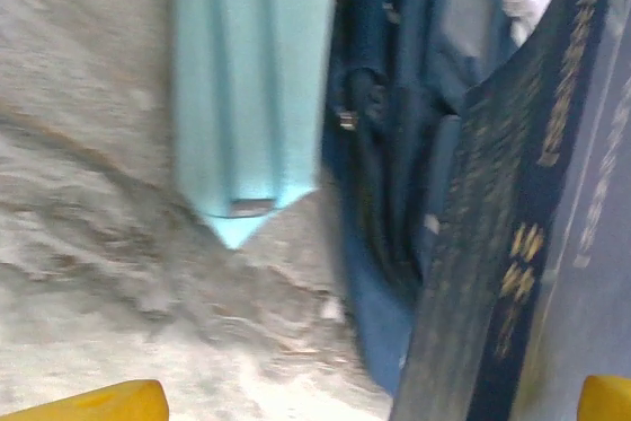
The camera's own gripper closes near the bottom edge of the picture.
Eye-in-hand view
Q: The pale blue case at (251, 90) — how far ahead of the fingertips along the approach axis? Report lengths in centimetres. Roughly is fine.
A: 16
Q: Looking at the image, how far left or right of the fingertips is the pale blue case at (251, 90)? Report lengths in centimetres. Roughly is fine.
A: 6 left
